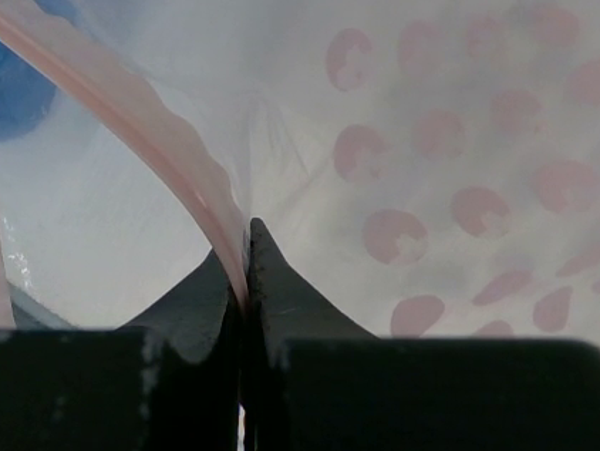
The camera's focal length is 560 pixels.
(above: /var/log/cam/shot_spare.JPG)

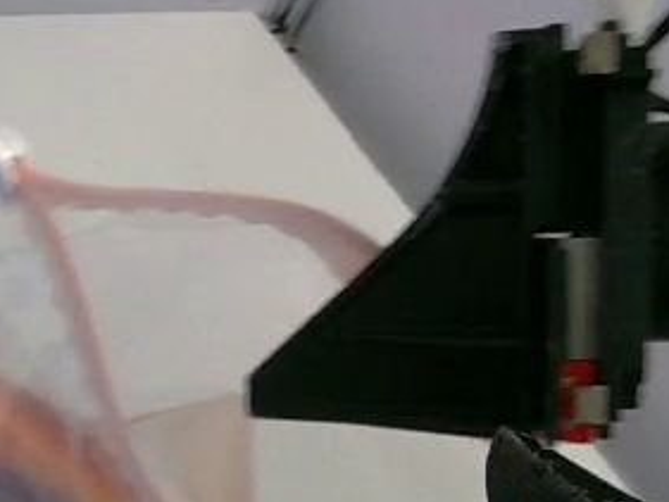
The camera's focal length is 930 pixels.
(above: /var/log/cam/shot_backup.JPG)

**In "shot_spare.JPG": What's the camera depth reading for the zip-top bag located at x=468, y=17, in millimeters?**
271 millimetres

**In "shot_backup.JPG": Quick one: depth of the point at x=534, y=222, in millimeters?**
228 millimetres

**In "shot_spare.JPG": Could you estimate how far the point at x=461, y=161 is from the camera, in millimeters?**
287 millimetres

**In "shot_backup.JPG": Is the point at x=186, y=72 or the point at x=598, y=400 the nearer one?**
The point at x=598, y=400

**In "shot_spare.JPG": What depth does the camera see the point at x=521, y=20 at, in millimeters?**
269 millimetres

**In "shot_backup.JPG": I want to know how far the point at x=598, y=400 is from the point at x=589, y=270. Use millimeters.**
31 millimetres

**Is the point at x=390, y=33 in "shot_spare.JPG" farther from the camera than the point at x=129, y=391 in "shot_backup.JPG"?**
No

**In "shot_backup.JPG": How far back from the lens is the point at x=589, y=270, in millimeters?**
220 millimetres

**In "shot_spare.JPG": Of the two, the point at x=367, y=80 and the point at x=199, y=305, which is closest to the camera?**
The point at x=199, y=305

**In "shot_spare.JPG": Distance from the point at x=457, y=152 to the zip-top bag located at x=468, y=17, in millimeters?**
67 millimetres

